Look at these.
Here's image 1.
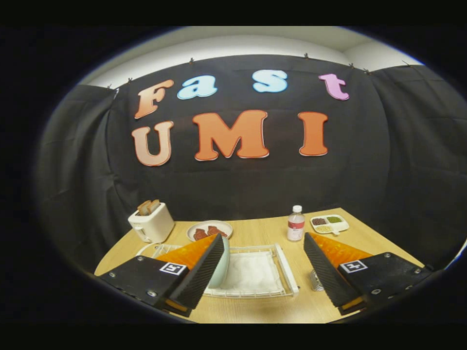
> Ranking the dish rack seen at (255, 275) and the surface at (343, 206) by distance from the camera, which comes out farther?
The surface at (343, 206)
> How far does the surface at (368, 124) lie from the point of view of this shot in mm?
Approx. 625 millimeters
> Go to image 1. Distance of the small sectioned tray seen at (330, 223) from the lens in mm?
Approx. 578 millimeters
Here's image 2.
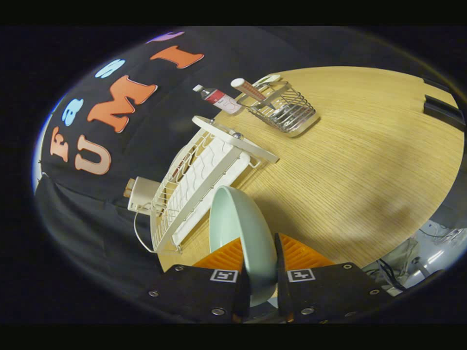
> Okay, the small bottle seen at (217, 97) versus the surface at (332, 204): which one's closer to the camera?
The surface at (332, 204)
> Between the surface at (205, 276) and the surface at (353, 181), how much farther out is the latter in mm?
Approx. 83 millimeters
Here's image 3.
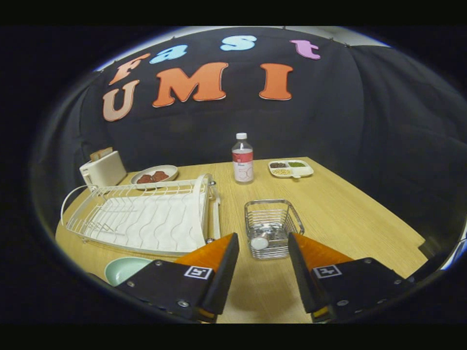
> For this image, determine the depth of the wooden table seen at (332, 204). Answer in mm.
Approx. 364 millimeters
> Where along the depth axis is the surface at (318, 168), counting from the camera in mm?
Approx. 636 millimeters
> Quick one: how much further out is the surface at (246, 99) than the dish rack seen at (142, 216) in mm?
Approx. 304 millimeters
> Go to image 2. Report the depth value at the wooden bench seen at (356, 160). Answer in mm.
Approx. 156 millimeters
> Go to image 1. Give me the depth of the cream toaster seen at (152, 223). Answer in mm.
Approx. 555 millimeters
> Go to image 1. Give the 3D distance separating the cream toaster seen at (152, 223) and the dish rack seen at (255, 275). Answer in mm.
Approx. 439 millimeters
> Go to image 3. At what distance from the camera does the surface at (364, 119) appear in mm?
Approx. 616 millimeters
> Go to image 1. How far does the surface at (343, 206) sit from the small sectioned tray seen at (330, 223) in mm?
Approx. 295 millimeters
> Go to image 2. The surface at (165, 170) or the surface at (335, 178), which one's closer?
The surface at (335, 178)
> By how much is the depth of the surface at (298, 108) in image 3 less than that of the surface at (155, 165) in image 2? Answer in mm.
167 millimeters
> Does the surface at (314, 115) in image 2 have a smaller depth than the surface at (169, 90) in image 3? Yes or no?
Yes
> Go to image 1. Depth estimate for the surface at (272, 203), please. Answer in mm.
Approx. 803 millimeters
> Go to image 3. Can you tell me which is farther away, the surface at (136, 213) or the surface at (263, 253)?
The surface at (136, 213)
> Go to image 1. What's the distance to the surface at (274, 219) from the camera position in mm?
Approx. 757 millimeters
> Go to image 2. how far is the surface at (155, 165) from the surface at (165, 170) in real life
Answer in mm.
Approx. 68 millimeters
